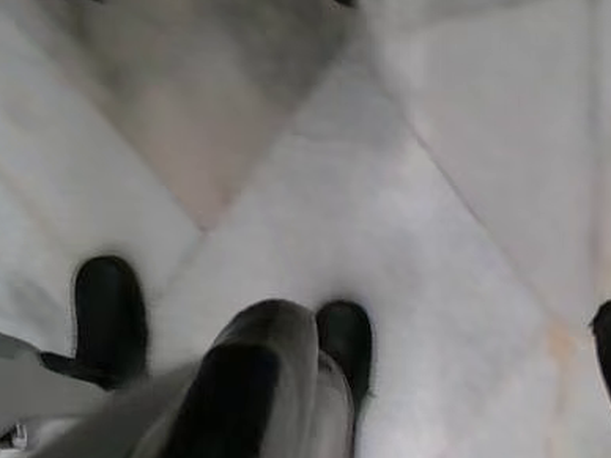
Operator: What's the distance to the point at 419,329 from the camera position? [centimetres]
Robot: That's 61.8 centimetres.
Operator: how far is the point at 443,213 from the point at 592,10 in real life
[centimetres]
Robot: Looks like 24.9 centimetres.
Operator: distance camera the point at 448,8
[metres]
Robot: 0.625 metres.
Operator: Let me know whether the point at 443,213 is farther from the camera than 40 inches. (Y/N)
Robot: N
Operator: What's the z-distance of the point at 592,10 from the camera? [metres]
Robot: About 0.611 metres from the camera.
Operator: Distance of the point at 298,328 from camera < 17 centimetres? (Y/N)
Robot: Y
